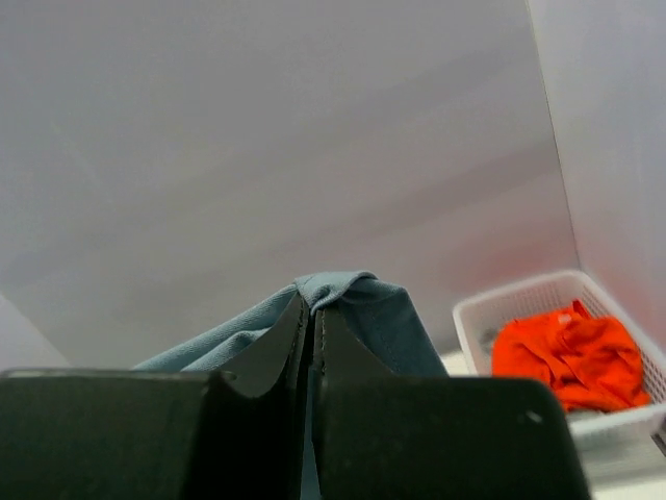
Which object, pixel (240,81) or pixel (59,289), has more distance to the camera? pixel (59,289)
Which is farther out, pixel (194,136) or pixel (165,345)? pixel (165,345)
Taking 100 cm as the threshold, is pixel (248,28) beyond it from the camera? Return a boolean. false
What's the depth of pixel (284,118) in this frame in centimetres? roughly 70.6 cm
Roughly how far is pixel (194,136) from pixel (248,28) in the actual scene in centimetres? roughly 20.7 cm
